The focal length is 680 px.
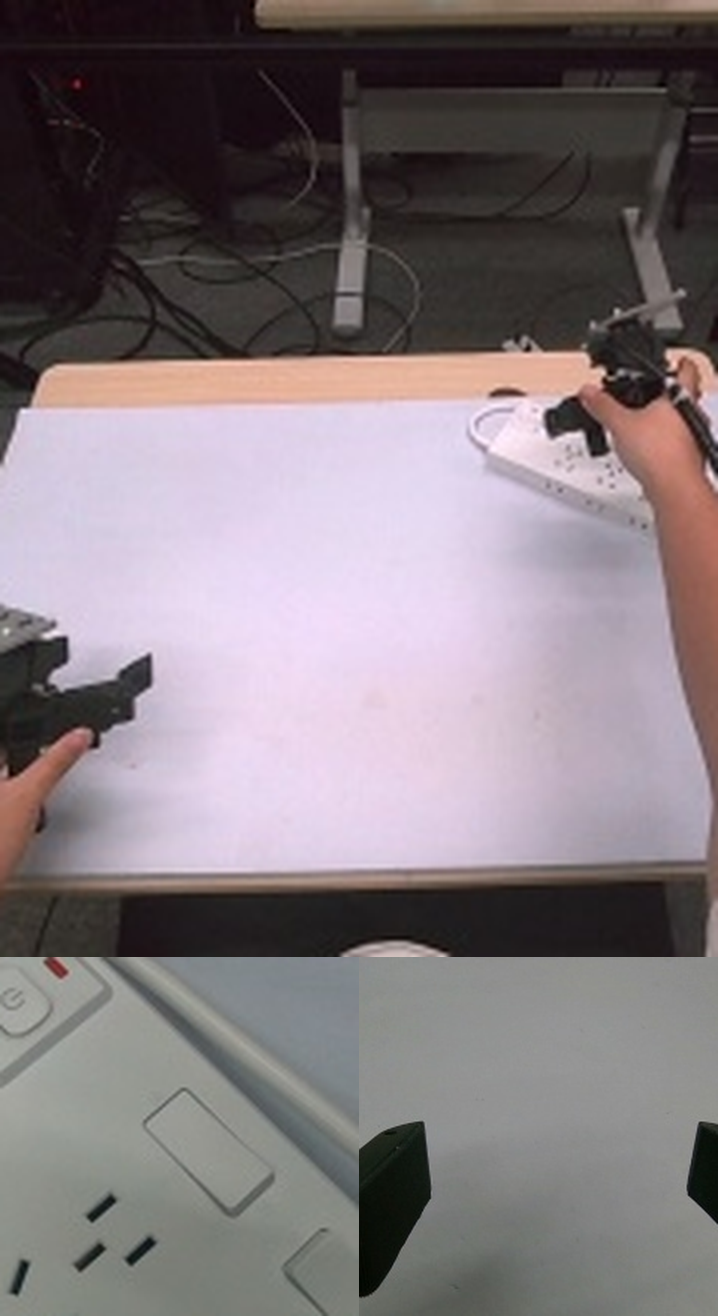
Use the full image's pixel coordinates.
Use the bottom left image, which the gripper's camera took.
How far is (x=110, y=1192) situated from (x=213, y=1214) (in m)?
0.023

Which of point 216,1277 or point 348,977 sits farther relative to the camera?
point 348,977

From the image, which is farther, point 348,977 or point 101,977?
point 348,977

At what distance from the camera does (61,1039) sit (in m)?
0.159

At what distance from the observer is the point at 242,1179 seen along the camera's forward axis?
153 millimetres

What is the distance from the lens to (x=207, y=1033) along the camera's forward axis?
0.581 ft

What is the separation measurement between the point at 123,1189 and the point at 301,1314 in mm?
46

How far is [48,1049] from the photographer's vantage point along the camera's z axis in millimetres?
158

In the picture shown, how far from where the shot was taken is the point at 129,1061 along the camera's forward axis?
15.9cm

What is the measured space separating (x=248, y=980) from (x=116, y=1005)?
0.049 meters

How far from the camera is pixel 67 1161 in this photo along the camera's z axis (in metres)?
0.151

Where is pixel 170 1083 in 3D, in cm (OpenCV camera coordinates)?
(-0.3, -1.2, 15.9)

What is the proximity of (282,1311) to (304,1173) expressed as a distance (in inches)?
1.20

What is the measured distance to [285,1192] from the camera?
0.503ft

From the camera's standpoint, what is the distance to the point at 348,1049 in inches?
7.59

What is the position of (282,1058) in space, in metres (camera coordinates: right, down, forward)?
(0.028, -0.021, 0.190)
